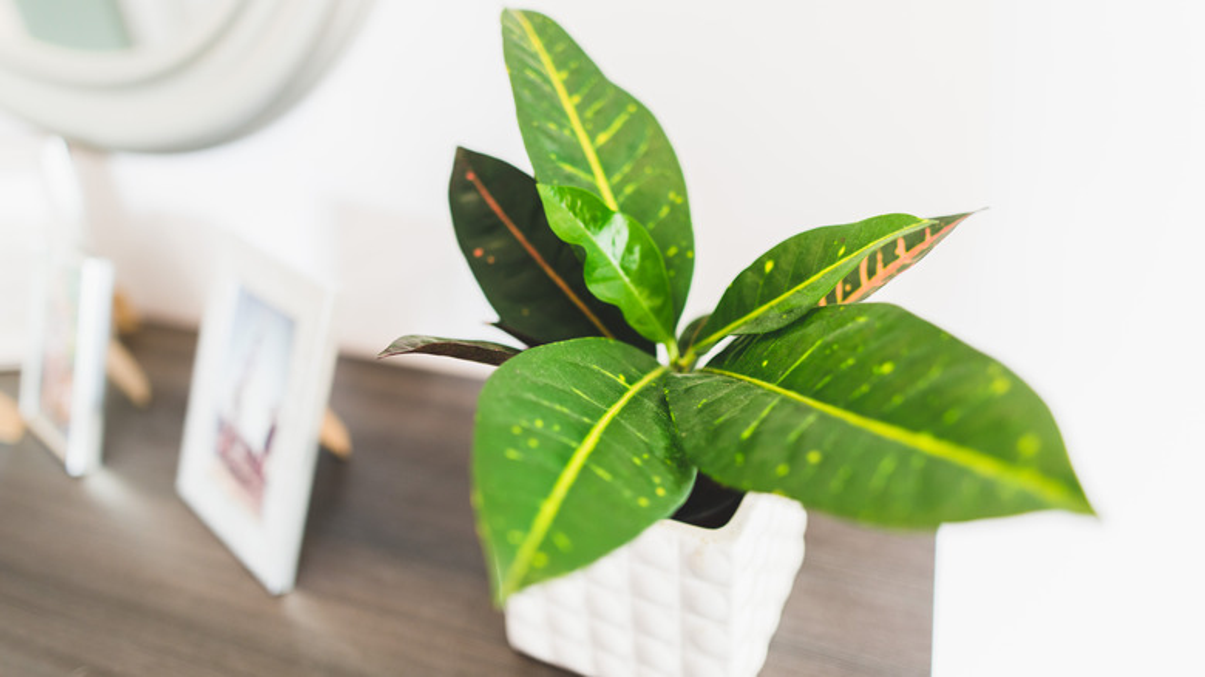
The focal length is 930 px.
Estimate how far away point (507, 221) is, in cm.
41.7
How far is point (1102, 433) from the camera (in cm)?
51.4
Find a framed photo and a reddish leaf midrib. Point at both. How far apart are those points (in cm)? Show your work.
Framed photo: at (257, 413), depth ~ 55.5 cm
Reddish leaf midrib: at (535, 254), depth ~ 42.1 cm
Difference across the image ~ 19.5 cm
Depth difference = 55.5 - 42.1 = 13.4 cm
Distance = sqrt(difference across the image**2 + depth difference**2) = sqrt(19.5**2 + 13.4**2) = 23.7 cm
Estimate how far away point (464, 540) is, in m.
0.550
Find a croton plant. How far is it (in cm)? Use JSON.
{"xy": [685, 407], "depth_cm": 34.2}
